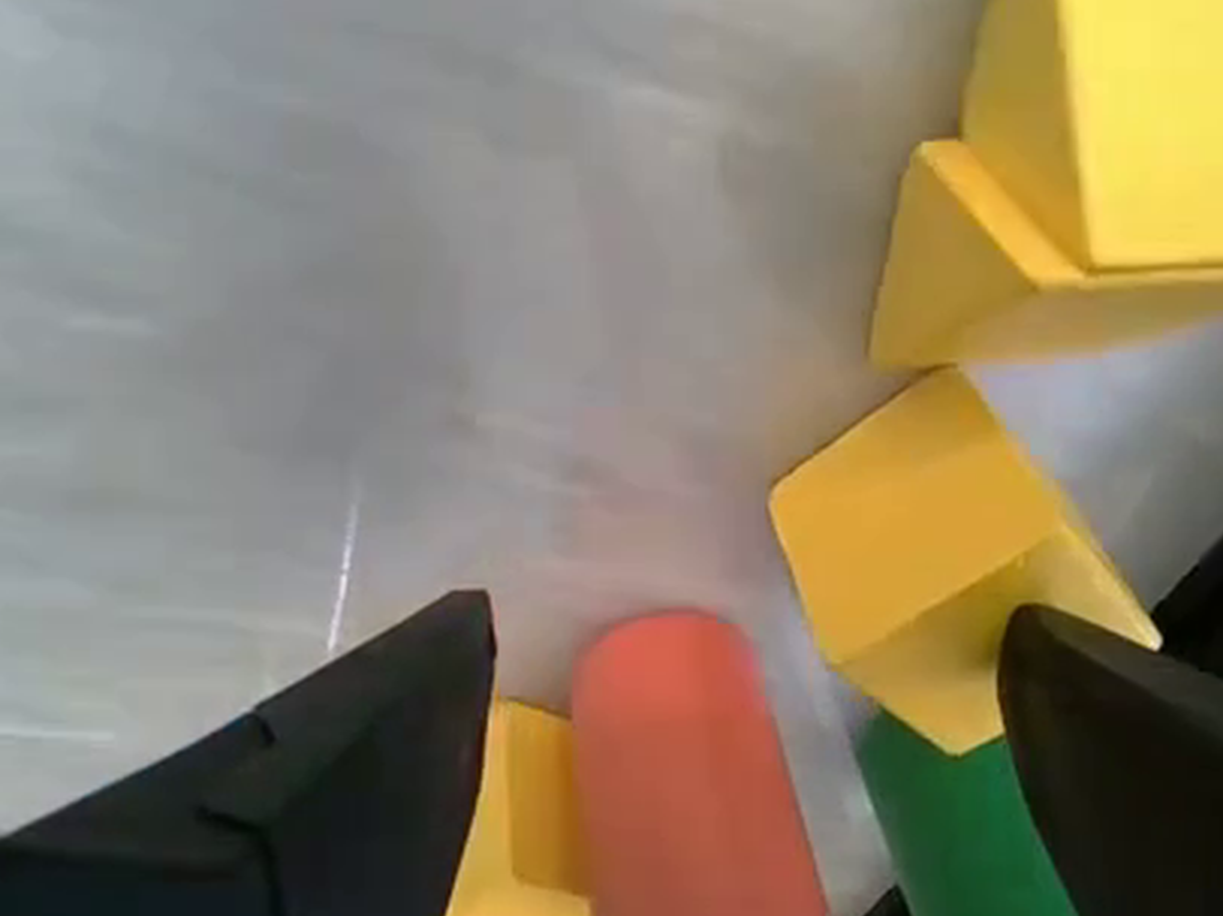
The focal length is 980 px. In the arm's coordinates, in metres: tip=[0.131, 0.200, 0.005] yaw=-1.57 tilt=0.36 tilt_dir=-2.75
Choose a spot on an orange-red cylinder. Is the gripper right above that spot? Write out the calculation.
Orange-red cylinder: at (679, 781)
Where the gripper would land: (734, 544)
Offset right in the picture: about -0.010 m
Offset up in the picture: about -0.016 m
Picture right, in the arm's axes = (cos(yaw), sin(yaw)) = (cos(-1.57), sin(-1.57)) = (0.001, -1.000)
Picture up, in the arm's axes = (-sin(yaw), cos(yaw)) = (1.000, 0.001)
Move = offset right * picture right + offset up * picture up = -0.010 * (0.001, -1.000) + (-0.016) * (1.000, 0.001) = (-0.016, 0.010) m
New position = tip + move = (0.131, 0.200) + (-0.016, 0.010) = (0.115, 0.210) m
Length of the move = sqrt((-0.016)^2 + 0.010^2) = 0.019 m
Lined up (within 0.02 m)? 0.019 < 0.02, so yes
